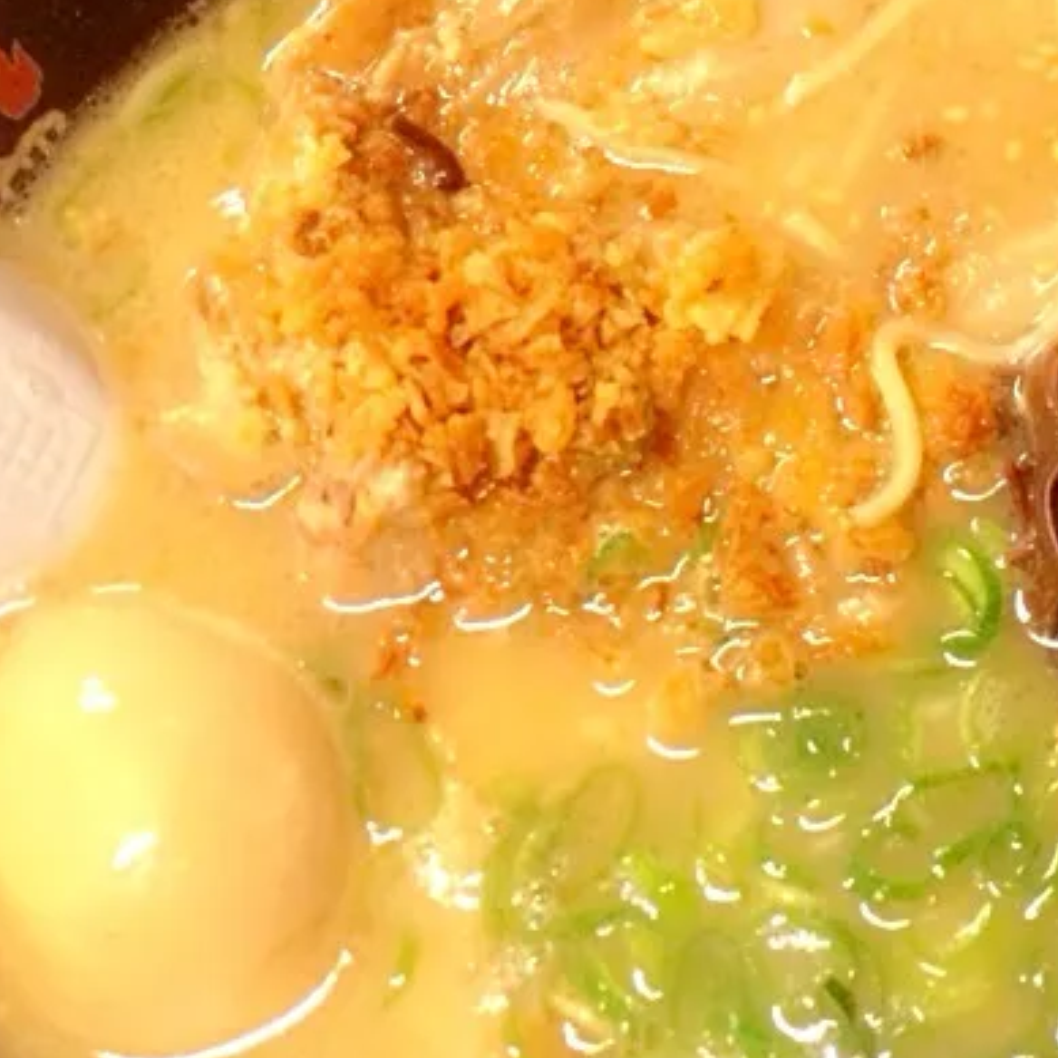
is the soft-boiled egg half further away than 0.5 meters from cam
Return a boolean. false
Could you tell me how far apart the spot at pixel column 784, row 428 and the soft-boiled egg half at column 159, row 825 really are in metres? 0.080 meters
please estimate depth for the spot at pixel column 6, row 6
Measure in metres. 0.299 meters
